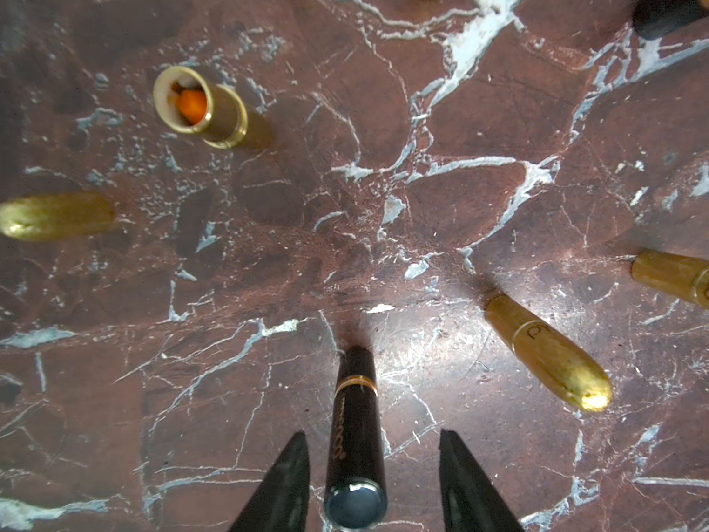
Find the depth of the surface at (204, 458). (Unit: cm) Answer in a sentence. In camera coordinates, the surface at (204, 458) has a depth of 19.0 cm.
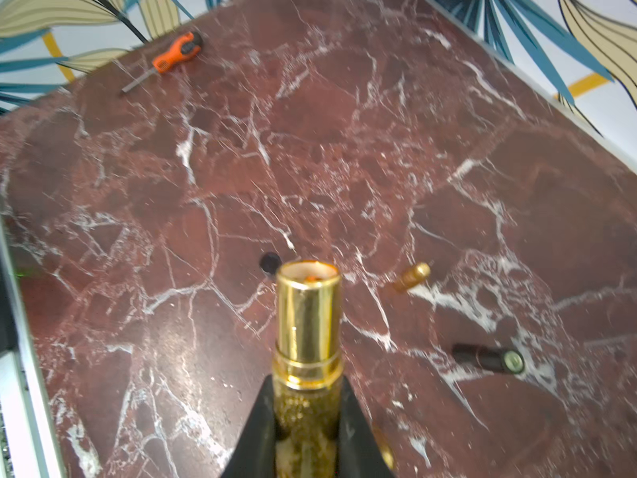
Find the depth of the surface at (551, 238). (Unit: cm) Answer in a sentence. In camera coordinates, the surface at (551, 238) has a depth of 33.0 cm.
